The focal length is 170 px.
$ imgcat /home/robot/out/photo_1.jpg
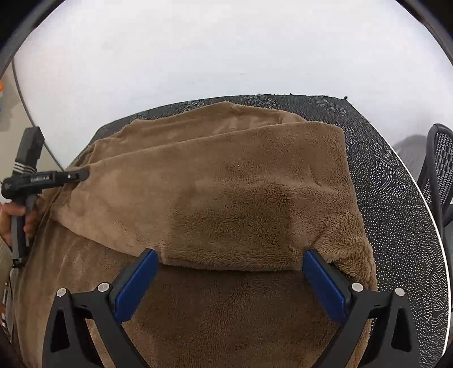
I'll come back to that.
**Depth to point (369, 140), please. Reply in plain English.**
Maybe 7.8 in.

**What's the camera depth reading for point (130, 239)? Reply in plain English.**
I'd say 5.1 in.

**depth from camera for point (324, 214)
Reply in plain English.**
Depth: 4.3 in.

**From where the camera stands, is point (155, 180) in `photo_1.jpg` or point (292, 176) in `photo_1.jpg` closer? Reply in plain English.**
I'd say point (292, 176) in `photo_1.jpg`.

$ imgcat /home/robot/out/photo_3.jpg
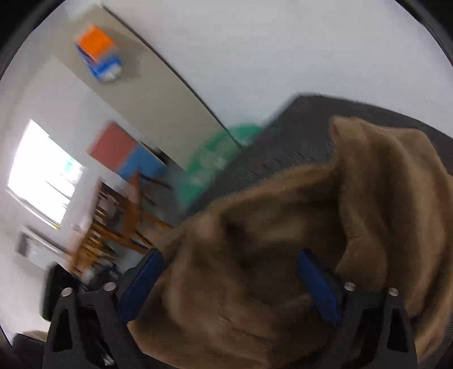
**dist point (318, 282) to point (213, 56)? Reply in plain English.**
They're about 29.7 in apart.

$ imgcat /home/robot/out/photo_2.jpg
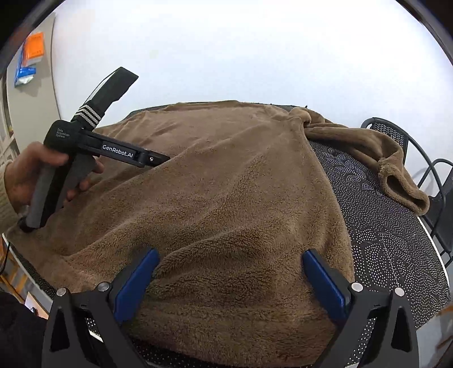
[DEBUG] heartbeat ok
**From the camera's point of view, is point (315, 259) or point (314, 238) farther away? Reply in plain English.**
Point (314, 238), by depth.

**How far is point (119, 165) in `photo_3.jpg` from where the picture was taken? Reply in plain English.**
I'd say 70.5 in.

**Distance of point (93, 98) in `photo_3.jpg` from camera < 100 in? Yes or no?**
yes

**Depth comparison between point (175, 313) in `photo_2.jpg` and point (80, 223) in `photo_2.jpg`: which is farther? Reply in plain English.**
Point (80, 223) in `photo_2.jpg`, it's more distant.

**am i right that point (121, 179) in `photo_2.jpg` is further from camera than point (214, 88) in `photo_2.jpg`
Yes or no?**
no

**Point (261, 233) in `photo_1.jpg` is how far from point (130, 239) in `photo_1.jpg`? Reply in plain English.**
Best guess: 4.2 in.

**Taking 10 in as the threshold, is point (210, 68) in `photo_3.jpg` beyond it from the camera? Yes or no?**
yes

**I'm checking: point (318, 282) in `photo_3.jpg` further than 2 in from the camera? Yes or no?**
yes

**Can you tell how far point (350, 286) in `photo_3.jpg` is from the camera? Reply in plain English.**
Looks like 2.1 in.

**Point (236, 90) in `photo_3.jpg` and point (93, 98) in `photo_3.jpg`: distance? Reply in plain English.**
My estimate is 72.4 in.

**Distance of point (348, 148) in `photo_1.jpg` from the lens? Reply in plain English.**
7.6 in from the camera.

